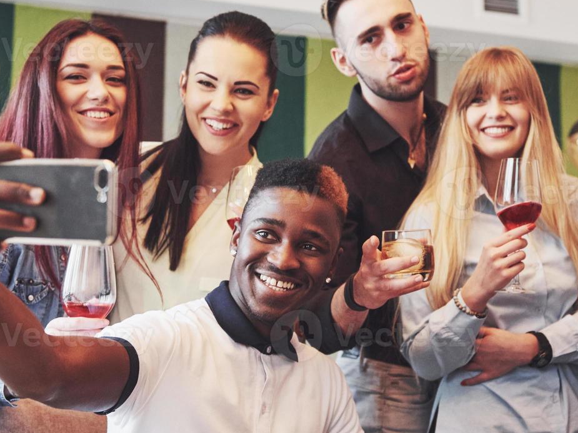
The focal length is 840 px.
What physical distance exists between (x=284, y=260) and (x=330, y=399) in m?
0.34

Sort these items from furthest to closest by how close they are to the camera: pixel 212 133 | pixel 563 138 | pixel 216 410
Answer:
pixel 563 138 > pixel 212 133 > pixel 216 410

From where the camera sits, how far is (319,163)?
2120 mm

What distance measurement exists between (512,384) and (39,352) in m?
1.43

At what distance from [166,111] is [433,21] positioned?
159 cm

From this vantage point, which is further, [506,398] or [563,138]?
[563,138]

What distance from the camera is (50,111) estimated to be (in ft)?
8.66

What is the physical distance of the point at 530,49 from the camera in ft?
14.4

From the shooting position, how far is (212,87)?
278cm

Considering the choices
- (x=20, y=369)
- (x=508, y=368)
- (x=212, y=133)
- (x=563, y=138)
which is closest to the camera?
(x=20, y=369)

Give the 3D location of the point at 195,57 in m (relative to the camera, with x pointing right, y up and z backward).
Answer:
(-0.31, 0.53, -2.85)

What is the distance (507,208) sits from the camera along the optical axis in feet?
7.05

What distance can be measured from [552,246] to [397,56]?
0.84 metres

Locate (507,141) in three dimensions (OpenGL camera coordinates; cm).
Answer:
(67, 23, -254)

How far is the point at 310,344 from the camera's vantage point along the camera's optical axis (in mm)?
2303

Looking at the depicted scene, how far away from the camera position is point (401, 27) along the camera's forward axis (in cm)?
287

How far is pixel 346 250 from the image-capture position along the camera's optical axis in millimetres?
2547

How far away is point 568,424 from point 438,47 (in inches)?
97.4

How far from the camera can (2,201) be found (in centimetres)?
105

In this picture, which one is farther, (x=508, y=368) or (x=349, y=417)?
(x=508, y=368)

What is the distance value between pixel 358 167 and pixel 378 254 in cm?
71

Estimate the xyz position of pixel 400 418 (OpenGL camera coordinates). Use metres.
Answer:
(0.33, -0.61, -2.51)

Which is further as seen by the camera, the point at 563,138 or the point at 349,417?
the point at 563,138
